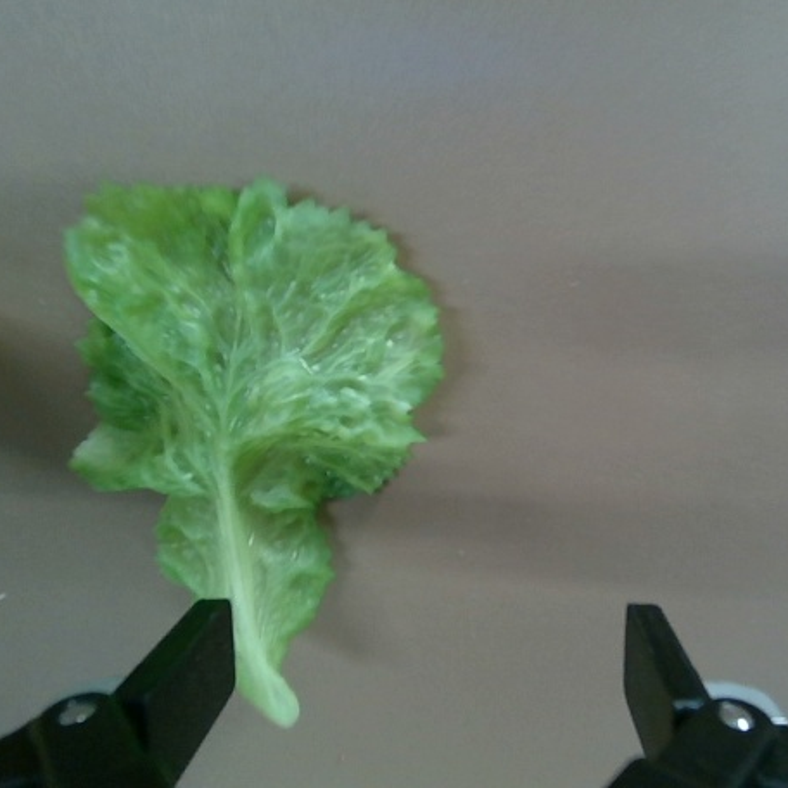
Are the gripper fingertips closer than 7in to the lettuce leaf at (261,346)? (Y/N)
Y
